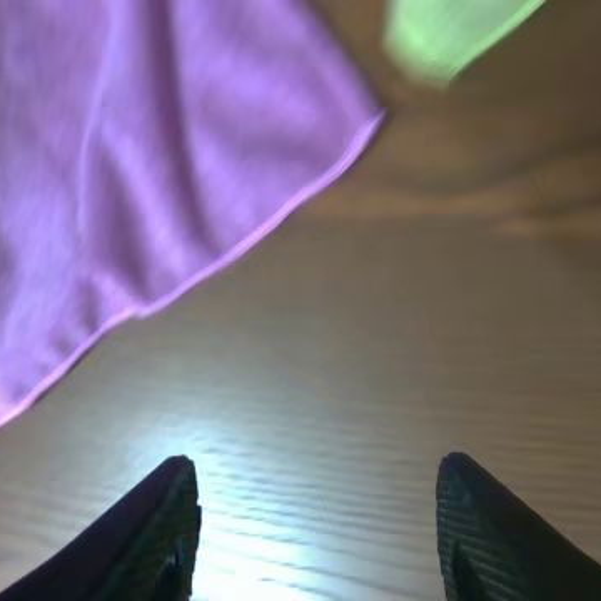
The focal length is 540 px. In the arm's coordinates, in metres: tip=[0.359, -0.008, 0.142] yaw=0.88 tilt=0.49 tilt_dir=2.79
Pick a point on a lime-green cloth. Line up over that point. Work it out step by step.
Lime-green cloth: at (443, 32)
Spot straight below the gripper: (369, 388)
Offset right in the image ≈ 0.031 m
Offset up in the image ≈ 0.148 m
Image right, in the arm's axes = (cos(yaw), sin(yaw)) = (cos(0.88), sin(0.88)) = (0.637, 0.771)
Image up, in the arm's axes = (-sin(yaw), cos(yaw)) = (-0.771, 0.637)
Move = offset right × image right + offset up × image up = 0.031 × (0.637, 0.771) + 0.148 × (-0.771, 0.637) = (-0.094, 0.118) m
Target = tip + move = (0.359, -0.008) + (-0.094, 0.118) = (0.265, 0.110) m
Length of the move = √((-0.094)² + 0.118²) = 0.151 m
Lined up before the move (within 0.02 m)? 0.151 ≥ 0.02, so no
